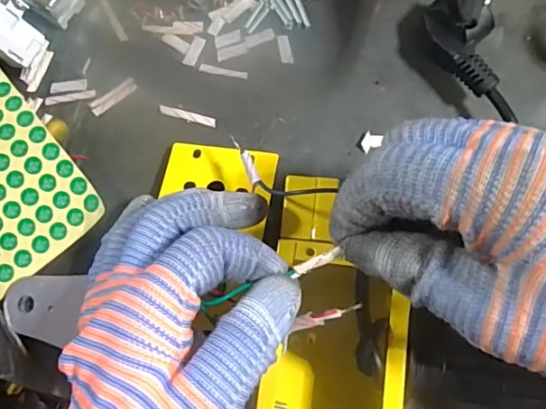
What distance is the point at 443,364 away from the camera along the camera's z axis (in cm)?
23.2

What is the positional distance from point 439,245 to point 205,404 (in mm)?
96

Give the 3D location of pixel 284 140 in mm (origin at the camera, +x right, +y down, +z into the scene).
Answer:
(6, -37, 291)

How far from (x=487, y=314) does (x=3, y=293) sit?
233 millimetres

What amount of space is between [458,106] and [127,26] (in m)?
0.202

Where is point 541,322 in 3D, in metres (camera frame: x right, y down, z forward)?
(0.076, 0.034, 0.153)

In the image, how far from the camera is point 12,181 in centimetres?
26.3

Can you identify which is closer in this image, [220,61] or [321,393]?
[321,393]

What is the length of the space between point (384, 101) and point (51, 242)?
205 mm

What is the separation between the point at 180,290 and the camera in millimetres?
182

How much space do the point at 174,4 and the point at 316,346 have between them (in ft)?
0.706

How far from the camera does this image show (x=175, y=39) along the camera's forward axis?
0.978ft

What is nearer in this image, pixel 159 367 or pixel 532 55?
pixel 159 367

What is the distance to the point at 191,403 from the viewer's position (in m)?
0.168

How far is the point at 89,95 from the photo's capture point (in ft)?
0.947

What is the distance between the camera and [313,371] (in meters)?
0.266

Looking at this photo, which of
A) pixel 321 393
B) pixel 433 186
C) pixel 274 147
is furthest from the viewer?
pixel 274 147

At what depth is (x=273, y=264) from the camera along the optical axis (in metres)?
0.205

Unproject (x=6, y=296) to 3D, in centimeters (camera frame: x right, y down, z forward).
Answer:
(-14.1, 4.9, 25.7)

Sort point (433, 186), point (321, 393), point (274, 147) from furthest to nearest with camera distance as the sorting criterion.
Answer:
1. point (274, 147)
2. point (321, 393)
3. point (433, 186)

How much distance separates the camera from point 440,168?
157 millimetres

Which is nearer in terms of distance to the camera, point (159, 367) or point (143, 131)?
point (159, 367)

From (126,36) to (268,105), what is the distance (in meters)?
0.096
